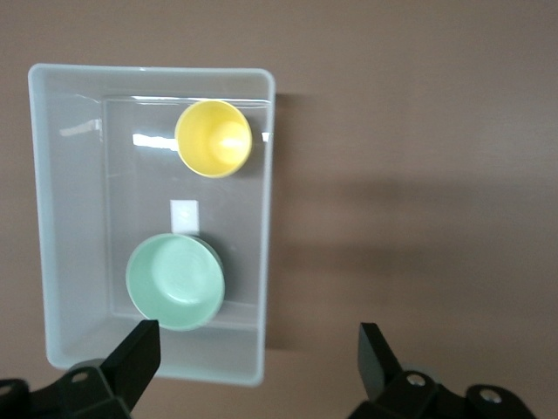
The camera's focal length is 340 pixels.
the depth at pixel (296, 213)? 42.6 centimetres.
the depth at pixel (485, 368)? 43.5 centimetres.
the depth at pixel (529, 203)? 40.6 centimetres.
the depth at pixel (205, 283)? 44.3 centimetres.
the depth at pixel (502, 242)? 41.3 centimetres.
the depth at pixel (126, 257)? 45.2 centimetres.
